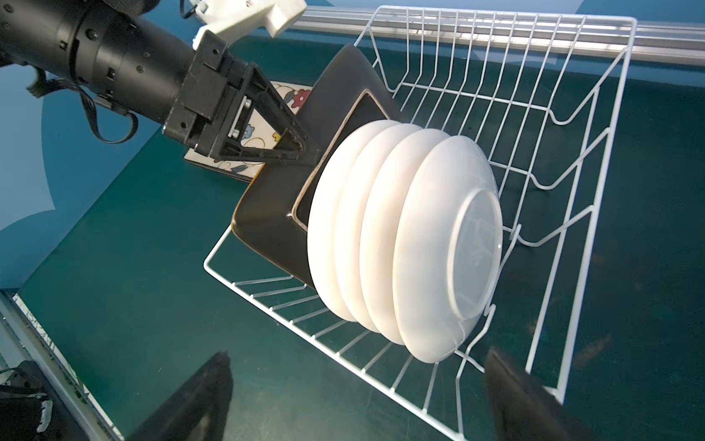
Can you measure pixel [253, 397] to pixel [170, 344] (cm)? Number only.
15.9
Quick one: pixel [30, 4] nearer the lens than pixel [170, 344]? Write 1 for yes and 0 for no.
1
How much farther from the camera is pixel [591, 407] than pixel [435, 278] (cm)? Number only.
6.3
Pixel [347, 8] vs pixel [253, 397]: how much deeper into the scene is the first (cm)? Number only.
15.2
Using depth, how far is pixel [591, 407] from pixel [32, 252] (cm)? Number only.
94.0
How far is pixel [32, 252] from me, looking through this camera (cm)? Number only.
58.1
